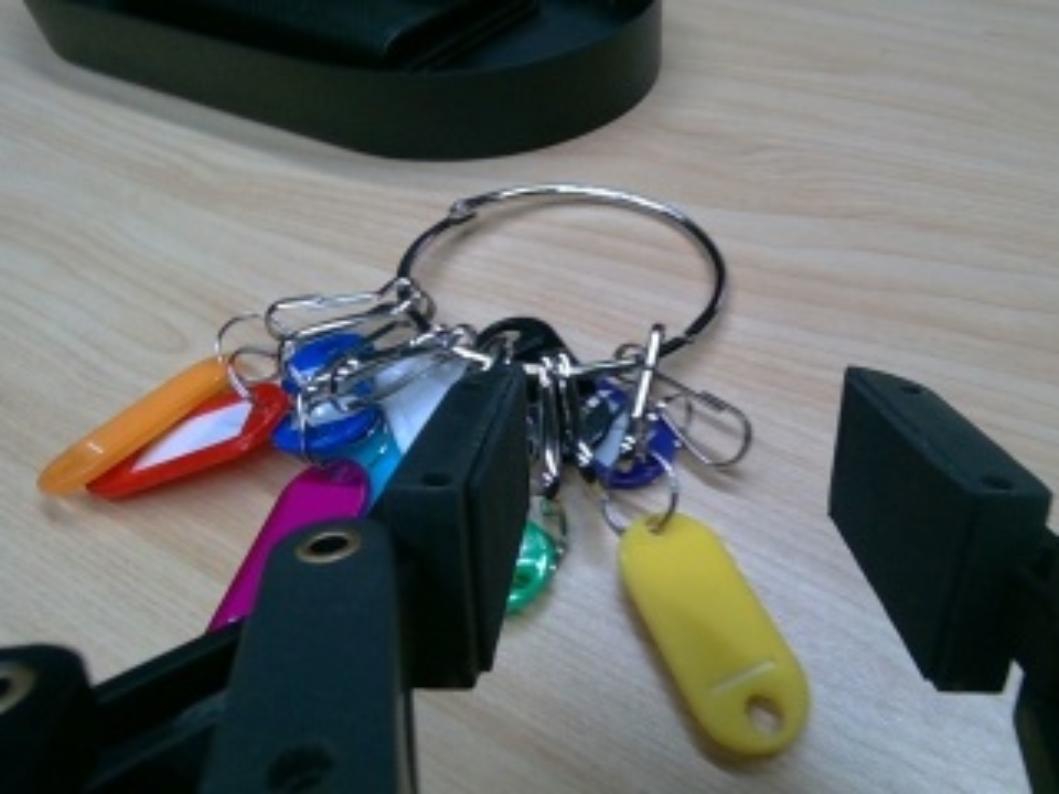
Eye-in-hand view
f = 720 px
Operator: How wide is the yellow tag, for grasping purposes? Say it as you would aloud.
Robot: two centimetres
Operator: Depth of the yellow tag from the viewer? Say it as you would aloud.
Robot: twelve centimetres
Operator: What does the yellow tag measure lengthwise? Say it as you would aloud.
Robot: five centimetres
